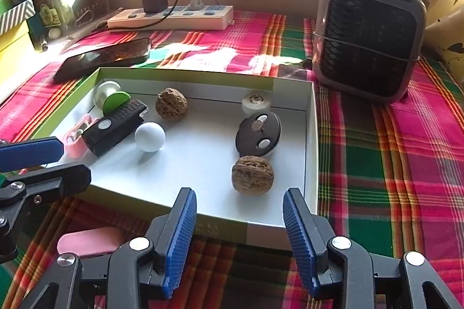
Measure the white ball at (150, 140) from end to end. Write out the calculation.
Physical span: about 2.5 cm
Edges: (150, 122), (150, 152)
Apparent span = 152 - 122 = 30 px
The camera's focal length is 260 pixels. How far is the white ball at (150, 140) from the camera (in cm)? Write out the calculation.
Distance = focal length * physical span / apparent span = 260 * 2.5 / 30 = 21.7 cm
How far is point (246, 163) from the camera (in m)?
0.175
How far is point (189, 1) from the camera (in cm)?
55.1
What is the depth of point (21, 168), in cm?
12.5
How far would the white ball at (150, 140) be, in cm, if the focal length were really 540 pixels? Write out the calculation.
Distance = focal length * physical span / apparent span = 540 * 2.5 / 30 = 45.0 cm
